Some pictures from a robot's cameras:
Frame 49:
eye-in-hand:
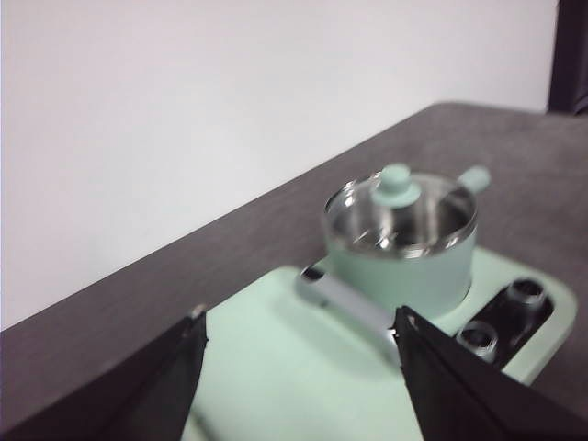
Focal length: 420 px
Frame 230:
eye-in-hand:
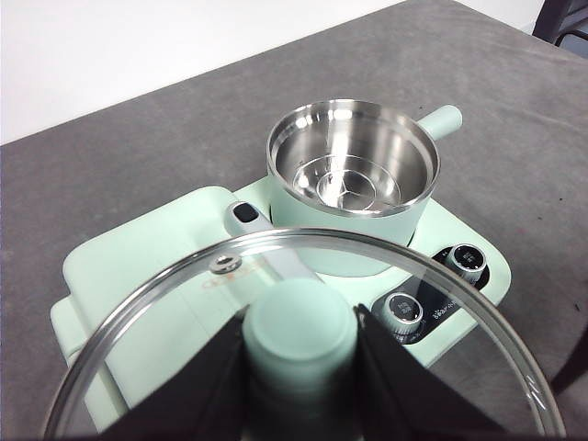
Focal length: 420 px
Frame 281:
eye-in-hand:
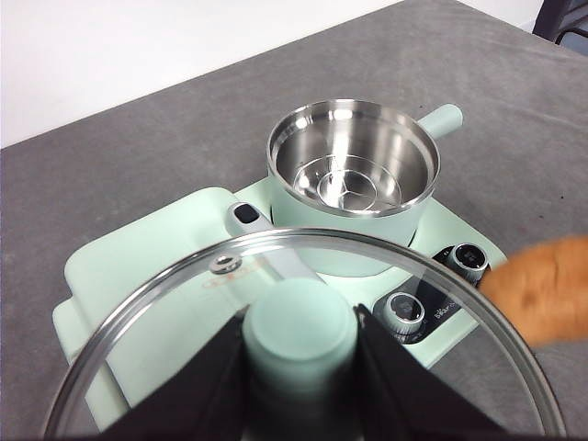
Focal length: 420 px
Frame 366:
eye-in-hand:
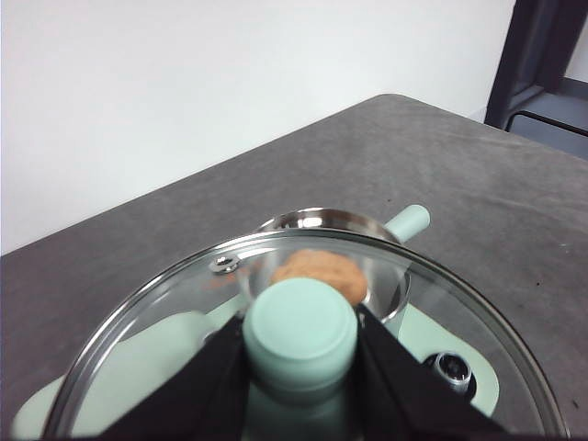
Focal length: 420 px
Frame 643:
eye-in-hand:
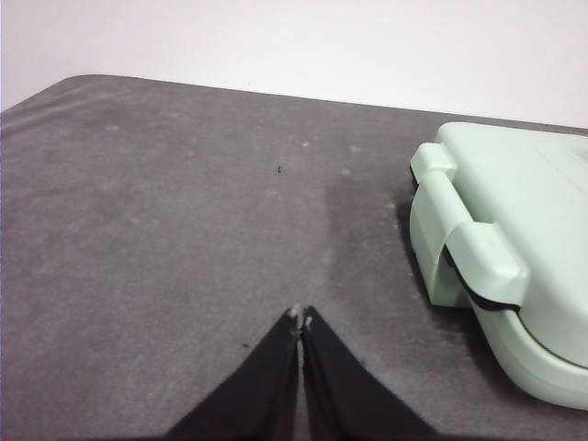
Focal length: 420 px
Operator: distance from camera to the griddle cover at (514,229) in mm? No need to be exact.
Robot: 240 millimeters.
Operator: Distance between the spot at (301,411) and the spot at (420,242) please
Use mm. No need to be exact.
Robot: 153 millimeters.
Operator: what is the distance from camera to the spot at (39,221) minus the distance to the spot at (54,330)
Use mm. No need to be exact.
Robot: 85 millimeters.
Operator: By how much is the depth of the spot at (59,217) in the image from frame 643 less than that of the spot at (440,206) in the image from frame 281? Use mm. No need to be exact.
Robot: 111 millimeters.
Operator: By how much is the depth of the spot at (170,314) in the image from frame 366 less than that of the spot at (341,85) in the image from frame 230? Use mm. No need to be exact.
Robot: 535 millimeters.
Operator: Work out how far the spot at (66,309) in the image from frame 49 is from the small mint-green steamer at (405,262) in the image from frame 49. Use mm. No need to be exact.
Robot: 518 millimeters.
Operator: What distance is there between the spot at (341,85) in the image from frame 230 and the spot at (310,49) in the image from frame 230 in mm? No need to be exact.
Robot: 129 millimeters.
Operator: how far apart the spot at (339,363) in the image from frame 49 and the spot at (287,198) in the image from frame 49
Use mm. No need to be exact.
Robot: 483 millimeters.
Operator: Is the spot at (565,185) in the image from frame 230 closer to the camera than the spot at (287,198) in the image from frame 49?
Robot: Yes.
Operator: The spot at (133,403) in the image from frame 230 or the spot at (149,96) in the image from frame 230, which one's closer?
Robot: The spot at (133,403) in the image from frame 230.
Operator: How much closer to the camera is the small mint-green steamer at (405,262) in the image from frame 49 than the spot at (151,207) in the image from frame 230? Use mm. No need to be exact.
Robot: 131 millimeters.
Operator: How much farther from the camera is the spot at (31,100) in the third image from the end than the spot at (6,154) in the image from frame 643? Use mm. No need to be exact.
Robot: 153 millimeters.
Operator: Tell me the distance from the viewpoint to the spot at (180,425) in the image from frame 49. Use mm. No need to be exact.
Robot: 104 millimeters.
